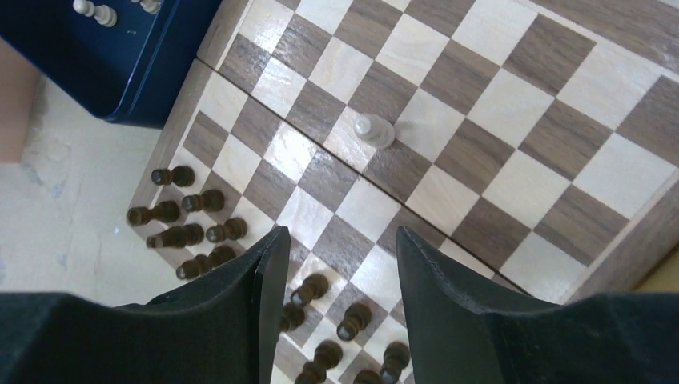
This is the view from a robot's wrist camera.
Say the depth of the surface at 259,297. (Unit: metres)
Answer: 0.094 metres
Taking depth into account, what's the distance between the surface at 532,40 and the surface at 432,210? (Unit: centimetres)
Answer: 9.9 centimetres
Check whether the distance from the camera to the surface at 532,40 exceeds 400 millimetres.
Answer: no
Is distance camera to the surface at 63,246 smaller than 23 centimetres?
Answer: no
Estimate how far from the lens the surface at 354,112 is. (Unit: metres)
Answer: 0.205 metres
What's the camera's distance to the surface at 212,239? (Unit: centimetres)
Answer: 21.7 centimetres
